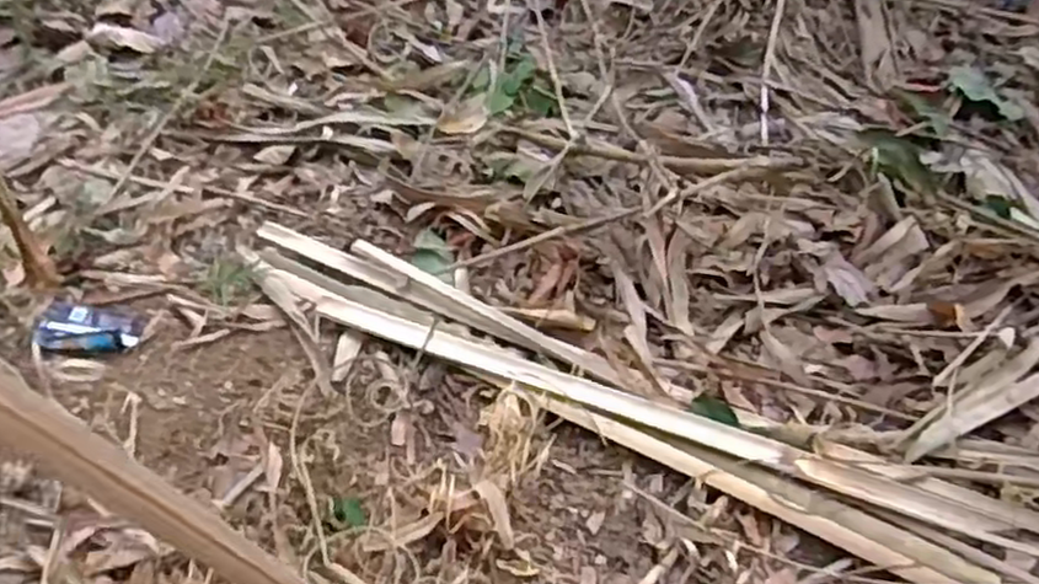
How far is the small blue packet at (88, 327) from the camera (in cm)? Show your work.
Edge pixels: (36, 324), (141, 337)
Actual size ≈ 11.0 cm
Size in the image = √((141 − 36)² + (337 − 324)²) = 106 px
Focal length ≈ 870 px
Distance = focal length × actual size / size in the image = 870 × 11.0 / 106 = 90.3 cm
